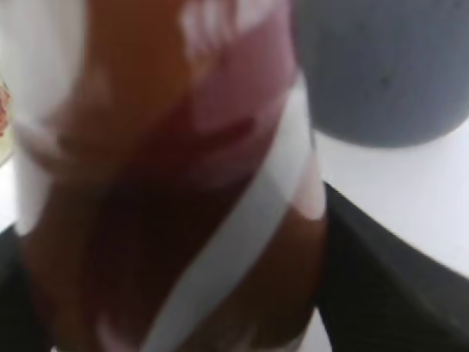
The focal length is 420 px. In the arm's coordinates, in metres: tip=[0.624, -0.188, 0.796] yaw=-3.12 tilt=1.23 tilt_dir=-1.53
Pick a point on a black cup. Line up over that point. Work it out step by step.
Black cup: at (382, 27)
Where the gripper would land: (196, 272)
Gap right in the image ~ 0.064 m
Gap up in the image ~ 0.053 m
Image right, in the arm's axes = (cos(yaw), sin(yaw)) = (cos(-3.12), sin(-3.12)) = (-1.000, -0.022)
Image up, in the arm's axes = (-sin(yaw), cos(yaw)) = (0.022, -1.000)
Move = gap right * image right + gap up * image up = 0.064 * (-1.000, -0.022) + 0.053 * (0.022, -1.000) = (-0.063, -0.054) m
New position = tip + move = (0.624, -0.188) + (-0.063, -0.054) = (0.561, -0.242) m
Distance to move = sqrt((-0.063)**2 + (-0.054)**2) = 0.083 m
Lined up already (within 0.02 m)? 0.083 >= 0.02, so no
